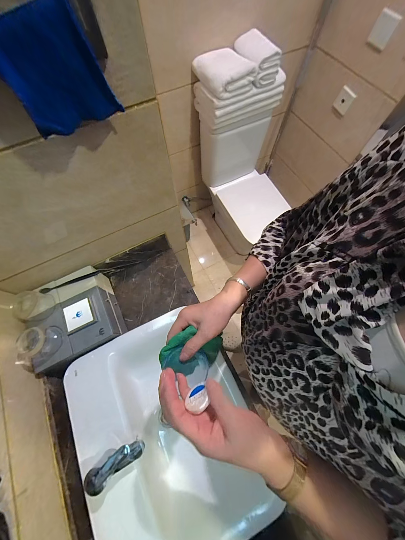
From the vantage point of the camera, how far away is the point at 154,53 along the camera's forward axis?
0.63 meters

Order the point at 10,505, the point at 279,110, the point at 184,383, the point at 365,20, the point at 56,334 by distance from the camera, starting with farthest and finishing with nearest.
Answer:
1. the point at 279,110
2. the point at 365,20
3. the point at 56,334
4. the point at 10,505
5. the point at 184,383

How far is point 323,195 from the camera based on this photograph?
0.28 m

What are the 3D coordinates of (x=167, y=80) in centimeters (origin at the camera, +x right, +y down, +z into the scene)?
(-14.7, -79.1, 83.7)

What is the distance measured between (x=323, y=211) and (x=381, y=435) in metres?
0.24

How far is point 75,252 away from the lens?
61.8 cm

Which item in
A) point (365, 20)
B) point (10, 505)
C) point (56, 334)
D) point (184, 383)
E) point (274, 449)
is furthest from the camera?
point (365, 20)

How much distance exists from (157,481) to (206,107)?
4.477 feet

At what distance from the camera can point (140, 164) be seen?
46.6 centimetres

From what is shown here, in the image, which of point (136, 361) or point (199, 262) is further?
point (199, 262)

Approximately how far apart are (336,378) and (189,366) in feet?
0.70

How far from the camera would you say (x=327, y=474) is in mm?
234

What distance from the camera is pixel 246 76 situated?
80.2cm

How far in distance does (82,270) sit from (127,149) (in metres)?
0.43

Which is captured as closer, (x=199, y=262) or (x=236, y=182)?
(x=236, y=182)

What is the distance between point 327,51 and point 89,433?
1.84 m

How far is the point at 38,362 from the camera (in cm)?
57.2

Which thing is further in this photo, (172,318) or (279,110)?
(279,110)

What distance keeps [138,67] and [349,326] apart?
18.31 inches

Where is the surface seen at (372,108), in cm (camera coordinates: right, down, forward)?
(79.1, -75.4, 93.4)

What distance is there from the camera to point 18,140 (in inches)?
13.24

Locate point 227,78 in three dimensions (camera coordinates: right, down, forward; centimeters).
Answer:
(9.6, -74.2, 77.4)

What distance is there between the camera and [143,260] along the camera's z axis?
81.0 cm
